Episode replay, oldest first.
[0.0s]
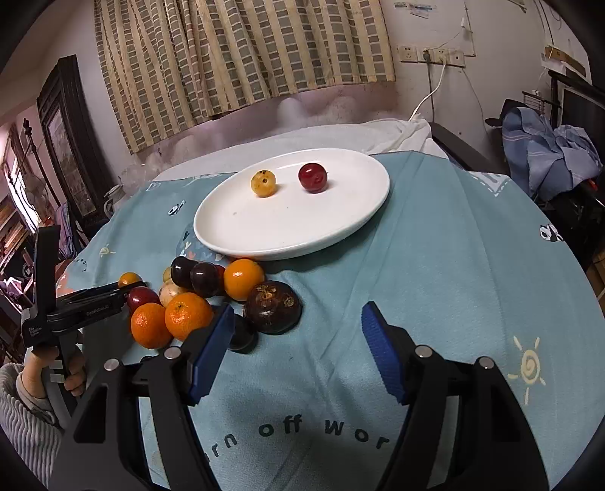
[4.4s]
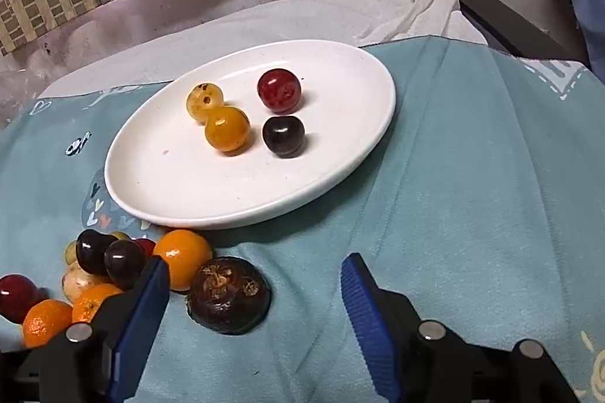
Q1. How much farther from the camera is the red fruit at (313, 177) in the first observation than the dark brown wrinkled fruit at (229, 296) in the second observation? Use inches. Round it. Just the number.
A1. 5

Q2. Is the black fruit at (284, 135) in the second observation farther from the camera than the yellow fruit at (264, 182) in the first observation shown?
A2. No.

